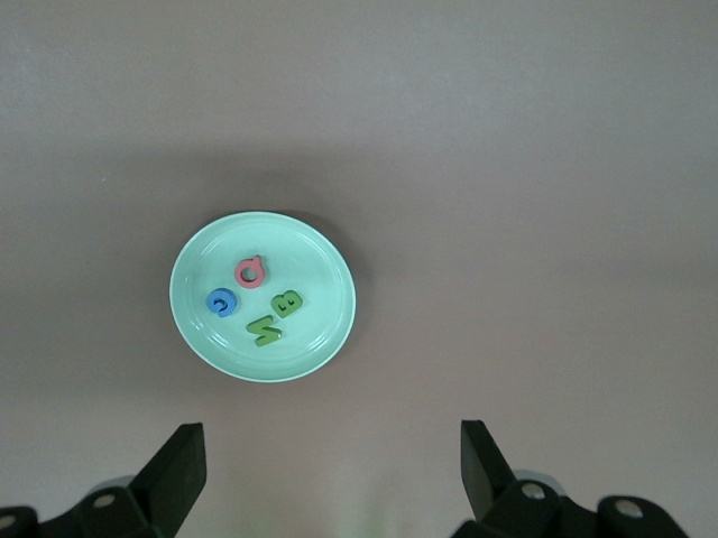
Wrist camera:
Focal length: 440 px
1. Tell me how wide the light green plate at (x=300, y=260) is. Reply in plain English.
The light green plate at (x=300, y=260): about 197mm.
